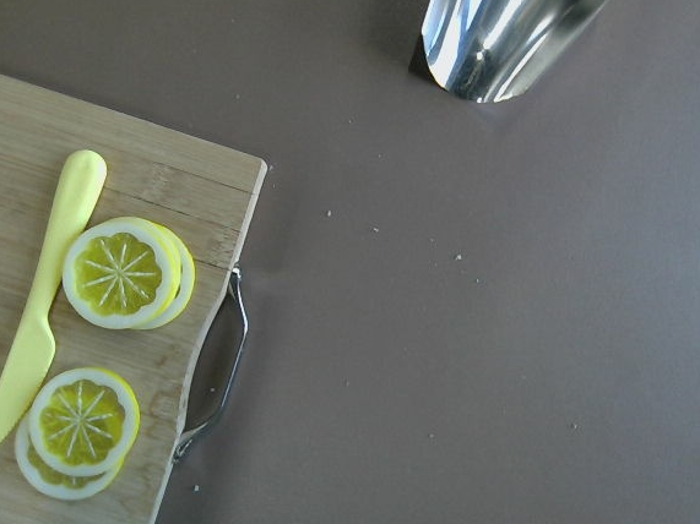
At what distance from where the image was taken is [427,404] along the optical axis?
0.339 meters

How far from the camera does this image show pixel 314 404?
1.105 ft

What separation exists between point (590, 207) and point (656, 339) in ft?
0.294

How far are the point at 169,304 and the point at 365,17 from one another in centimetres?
20.1

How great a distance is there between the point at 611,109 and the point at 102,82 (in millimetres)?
303

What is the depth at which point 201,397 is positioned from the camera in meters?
0.333

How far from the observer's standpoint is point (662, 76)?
33.9 centimetres

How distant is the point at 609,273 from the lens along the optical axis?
34.1 cm

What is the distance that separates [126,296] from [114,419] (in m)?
0.068

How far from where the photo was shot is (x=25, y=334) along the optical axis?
1.012ft

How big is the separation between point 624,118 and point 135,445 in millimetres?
343

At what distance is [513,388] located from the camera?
0.341 metres

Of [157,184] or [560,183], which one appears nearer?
[157,184]

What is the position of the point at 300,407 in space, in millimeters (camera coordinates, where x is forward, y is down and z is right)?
(337, 86, -29)

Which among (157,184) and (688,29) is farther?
(688,29)

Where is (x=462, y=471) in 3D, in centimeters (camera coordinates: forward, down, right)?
(34.1, 12.5, 6.7)

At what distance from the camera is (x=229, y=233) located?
1.039ft

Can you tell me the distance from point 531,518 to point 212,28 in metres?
0.348

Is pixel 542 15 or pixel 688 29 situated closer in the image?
pixel 542 15

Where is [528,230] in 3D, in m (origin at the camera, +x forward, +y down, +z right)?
(0.339, -0.019, 0.107)

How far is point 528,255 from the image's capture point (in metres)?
0.339
